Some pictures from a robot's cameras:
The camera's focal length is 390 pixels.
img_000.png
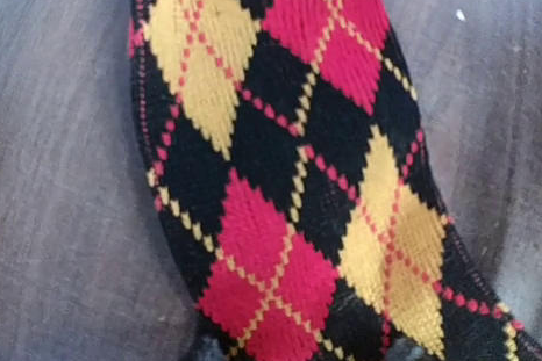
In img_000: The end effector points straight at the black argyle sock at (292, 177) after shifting 0.1 inches to the left and 1.7 inches up.
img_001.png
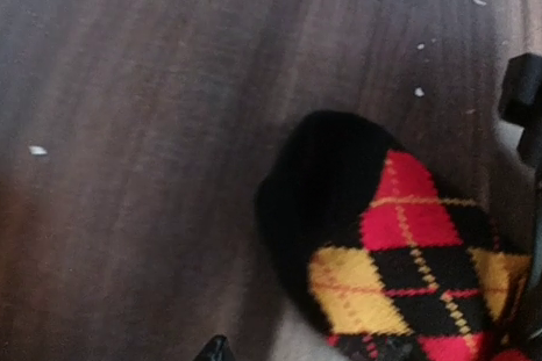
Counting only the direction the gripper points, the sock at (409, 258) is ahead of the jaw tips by 1.6 inches.
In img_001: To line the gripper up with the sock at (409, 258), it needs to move 1.4 inches to the right.
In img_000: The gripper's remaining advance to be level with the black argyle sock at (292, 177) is 0.8 inches.
